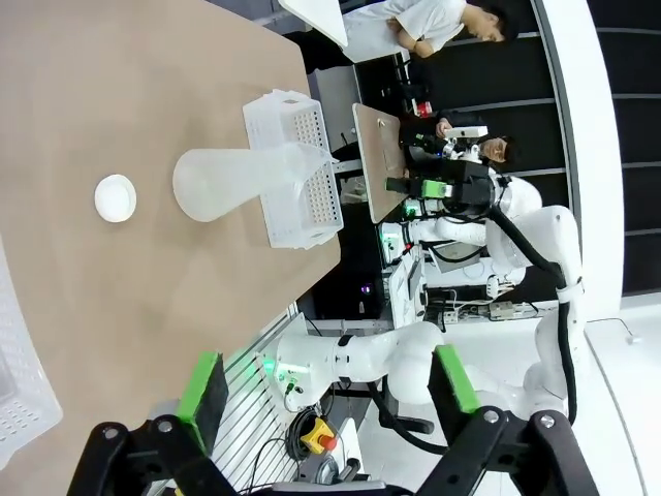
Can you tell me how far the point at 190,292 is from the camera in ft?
1.577

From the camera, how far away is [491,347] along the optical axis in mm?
4110

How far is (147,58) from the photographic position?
41.4 centimetres

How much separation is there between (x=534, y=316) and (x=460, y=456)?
5153 millimetres

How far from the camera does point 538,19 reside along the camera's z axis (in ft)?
10.878

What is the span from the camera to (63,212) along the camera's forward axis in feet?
1.014

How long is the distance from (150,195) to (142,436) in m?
0.393

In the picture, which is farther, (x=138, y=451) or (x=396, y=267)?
(x=396, y=267)

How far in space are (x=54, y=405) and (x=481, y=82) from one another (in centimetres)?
476.2

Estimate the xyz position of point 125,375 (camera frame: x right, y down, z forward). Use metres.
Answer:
(-0.229, 0.135, 0.362)

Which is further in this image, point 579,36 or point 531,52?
point 531,52

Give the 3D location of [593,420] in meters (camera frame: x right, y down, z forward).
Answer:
(2.201, 1.377, 2.354)

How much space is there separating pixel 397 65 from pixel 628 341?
4122 mm

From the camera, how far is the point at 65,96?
30.3 centimetres

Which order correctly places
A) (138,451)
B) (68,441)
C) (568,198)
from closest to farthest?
(138,451)
(68,441)
(568,198)

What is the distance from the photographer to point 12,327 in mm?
200

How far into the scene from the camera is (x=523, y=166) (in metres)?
4.004

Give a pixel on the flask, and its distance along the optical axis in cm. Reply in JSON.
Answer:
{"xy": [240, 183], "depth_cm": 46.2}
